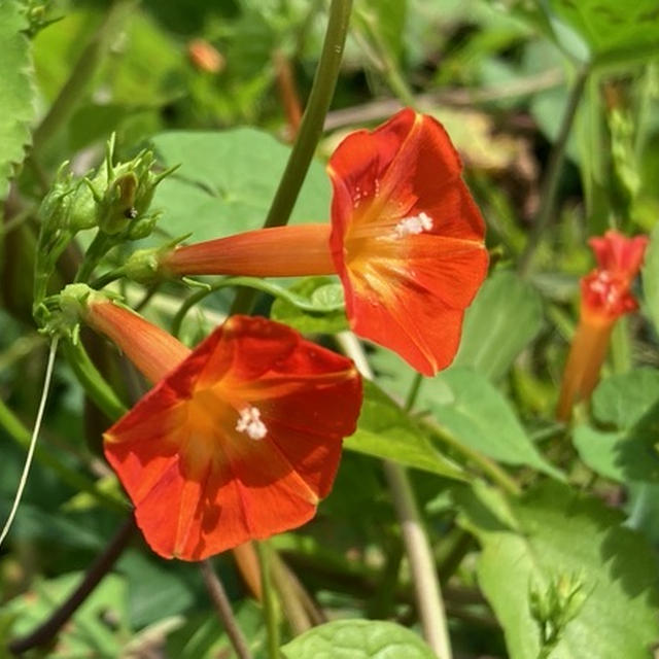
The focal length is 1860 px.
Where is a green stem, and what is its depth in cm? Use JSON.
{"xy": [553, 171], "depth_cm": 28.0}
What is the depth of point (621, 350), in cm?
27.0
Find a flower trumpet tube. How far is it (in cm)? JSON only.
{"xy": [378, 242], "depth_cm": 18.8}
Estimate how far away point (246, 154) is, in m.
0.237
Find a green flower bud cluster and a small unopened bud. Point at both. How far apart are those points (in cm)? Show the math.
Green flower bud cluster: at (98, 210), depth ≈ 18.3 cm
Small unopened bud: at (556, 605), depth ≈ 19.9 cm
Gap across the image ≈ 6.3 cm
Depth gap = 19.9 − 18.3 = 1.6 cm
Total distance = √(gap across the image² + depth gap²) = √(6.3² + 1.6²) = 6.5 cm
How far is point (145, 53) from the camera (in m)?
0.356
